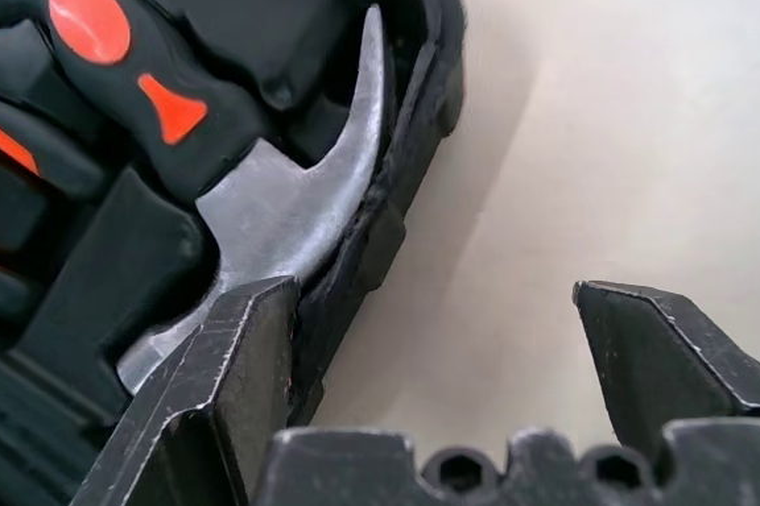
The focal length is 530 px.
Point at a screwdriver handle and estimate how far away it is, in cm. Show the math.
Location: (126, 58)
Endpoints: (103, 109), (179, 34)
Apparent span = √((179 − 103)² + (109 − 34)²) = 107 px
Actual span ≈ 2.7 cm
Distance = focal length × actual span ÷ apparent span = 530 × 2.7 ÷ 107 = 13.4 cm
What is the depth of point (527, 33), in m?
0.138
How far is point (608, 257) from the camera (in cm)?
12.2
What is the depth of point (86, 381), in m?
0.124
